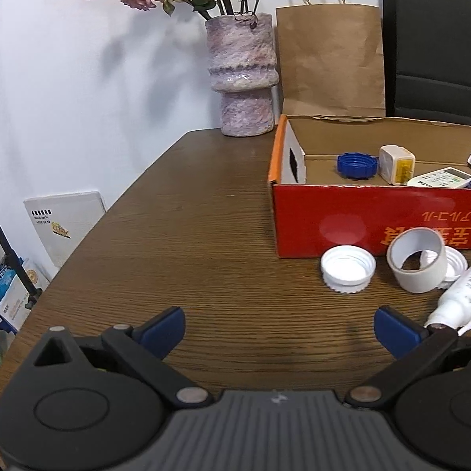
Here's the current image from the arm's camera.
If this picture were rotated 90 degrees counterclockwise, which of the remote control or the white spray bottle near [466, 292] would be further left?
the remote control
If a text caption were centered exactly between the white lid near [347, 269] and the remote control, on which side of the caption would the white lid near [347, 269] be: right or left?
left
Which way could the remote control slide in the image and risk hitting the white lid near [347, 269], left or right?
left
Does the remote control fail to be farther from the camera than the white lid near [347, 269]?
no
To reach the red cardboard box near [401, 217] from the image centre, should the gripper move towards or away from the image's right edge?
towards
